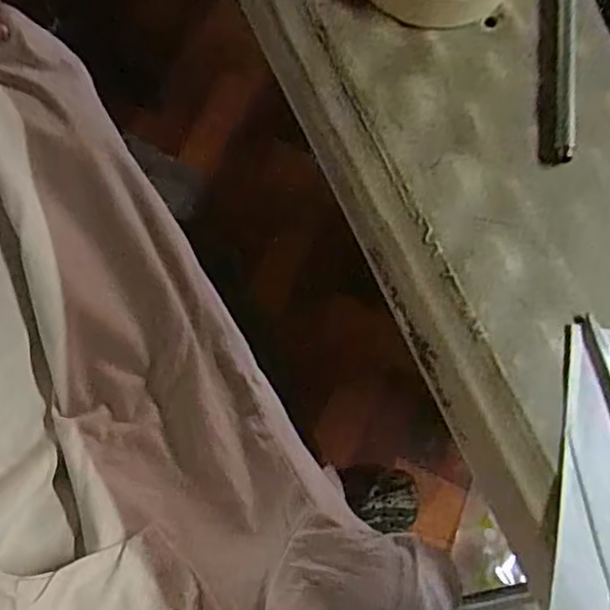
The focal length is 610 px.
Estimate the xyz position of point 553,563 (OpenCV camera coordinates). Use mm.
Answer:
(108, 116, 283)

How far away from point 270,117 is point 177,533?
89.0cm

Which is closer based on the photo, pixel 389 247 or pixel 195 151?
pixel 389 247

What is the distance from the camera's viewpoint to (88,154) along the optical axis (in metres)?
0.49

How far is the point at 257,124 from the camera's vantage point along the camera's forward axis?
117.2 centimetres

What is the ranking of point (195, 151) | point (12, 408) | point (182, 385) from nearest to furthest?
point (12, 408) → point (182, 385) → point (195, 151)

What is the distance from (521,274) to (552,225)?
3.3cm

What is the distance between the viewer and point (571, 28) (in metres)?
0.36

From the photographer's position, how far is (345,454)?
110.1cm

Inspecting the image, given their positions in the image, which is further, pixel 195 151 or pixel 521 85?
pixel 195 151

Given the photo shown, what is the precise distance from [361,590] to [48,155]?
0.42 m

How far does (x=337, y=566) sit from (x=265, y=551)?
0.06 meters

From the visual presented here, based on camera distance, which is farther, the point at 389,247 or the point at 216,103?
the point at 216,103

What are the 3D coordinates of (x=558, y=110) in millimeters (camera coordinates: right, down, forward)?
(119, -92, 343)

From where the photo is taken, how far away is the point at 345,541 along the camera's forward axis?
475 mm

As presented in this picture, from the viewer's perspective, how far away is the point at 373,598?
0.47 m

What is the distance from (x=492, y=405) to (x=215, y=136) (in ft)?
3.28

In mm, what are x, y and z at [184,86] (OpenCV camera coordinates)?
(-245, -421, 1241)

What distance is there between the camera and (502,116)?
34.0cm

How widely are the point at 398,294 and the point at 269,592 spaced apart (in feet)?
0.81

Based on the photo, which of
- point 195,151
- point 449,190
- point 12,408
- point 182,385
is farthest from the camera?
point 195,151

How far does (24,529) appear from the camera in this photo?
1.295 ft

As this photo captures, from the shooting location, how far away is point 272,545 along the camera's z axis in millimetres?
448
